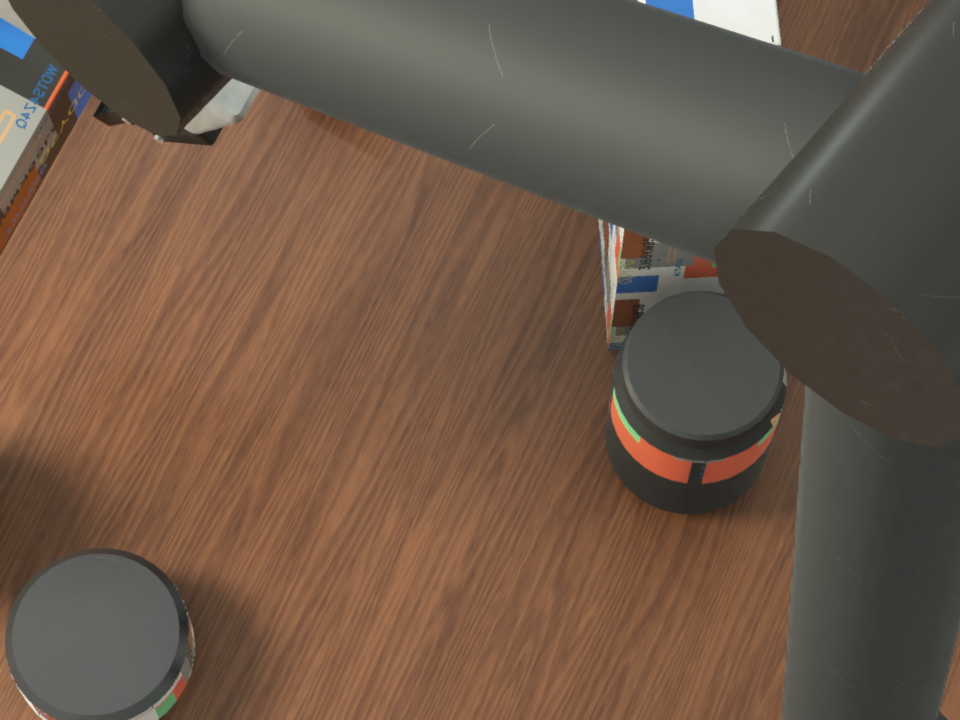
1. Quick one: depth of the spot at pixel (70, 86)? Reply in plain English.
I'd estimate 106.2 cm.
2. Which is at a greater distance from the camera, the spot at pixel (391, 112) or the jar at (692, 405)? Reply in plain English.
The jar at (692, 405) lies farther out.
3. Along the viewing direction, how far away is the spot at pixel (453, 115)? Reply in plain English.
68.4 cm from the camera.
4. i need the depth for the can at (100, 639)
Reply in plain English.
Around 116.9 cm.
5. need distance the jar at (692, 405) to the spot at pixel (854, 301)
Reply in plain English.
Close to 55.0 cm.
